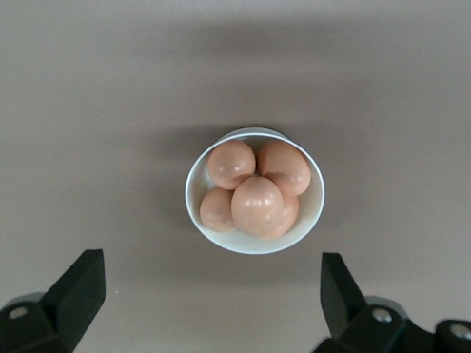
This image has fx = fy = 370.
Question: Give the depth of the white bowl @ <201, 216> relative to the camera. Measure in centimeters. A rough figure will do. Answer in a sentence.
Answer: The white bowl @ <201, 216> has a depth from the camera of 32 cm.

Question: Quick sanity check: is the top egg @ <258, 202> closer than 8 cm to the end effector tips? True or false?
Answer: false

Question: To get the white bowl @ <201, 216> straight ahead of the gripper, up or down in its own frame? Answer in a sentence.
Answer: For pointing at the white bowl @ <201, 216>, the required vertical shift in the gripper frame is down.

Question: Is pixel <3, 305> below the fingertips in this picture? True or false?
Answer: True.

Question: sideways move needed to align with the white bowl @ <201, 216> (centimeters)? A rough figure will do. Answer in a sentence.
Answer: The lateral offset of the white bowl @ <201, 216> from the gripper fingertips is 2 cm left.

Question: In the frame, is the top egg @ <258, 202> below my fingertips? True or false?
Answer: False.

